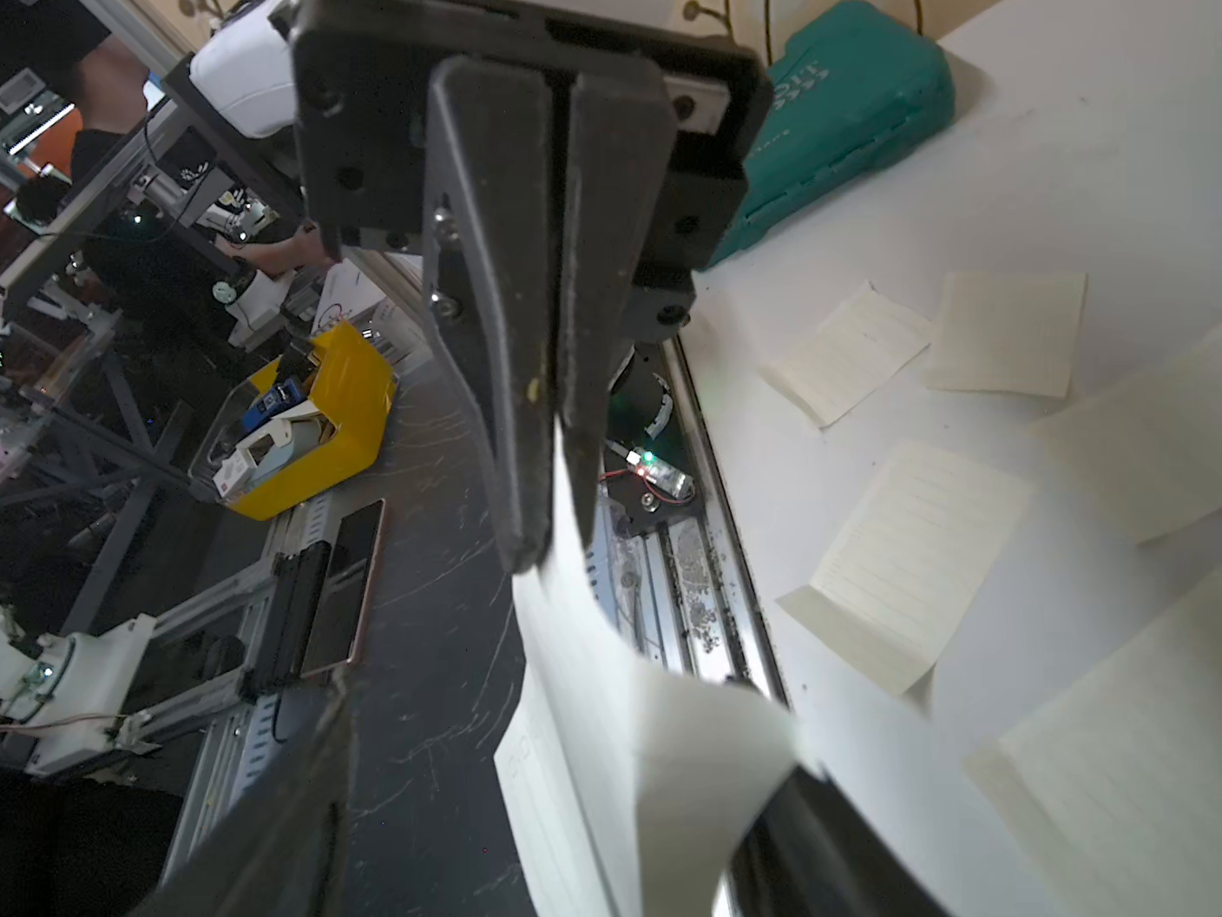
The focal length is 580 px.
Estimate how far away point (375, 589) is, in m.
0.596
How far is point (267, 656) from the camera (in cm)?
62.3
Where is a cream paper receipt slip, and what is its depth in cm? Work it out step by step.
Pixel: (883, 603)
Endpoints: (838, 654), (987, 466)
Size in the image = √((987 − 838)² + (654 − 466)²) = 240 px
Physical size ≈ 12.6 cm
Depth = focal length × physical size ÷ size in the image = 580 × 12.6 ÷ 240 = 30.4 cm
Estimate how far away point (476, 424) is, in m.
0.140
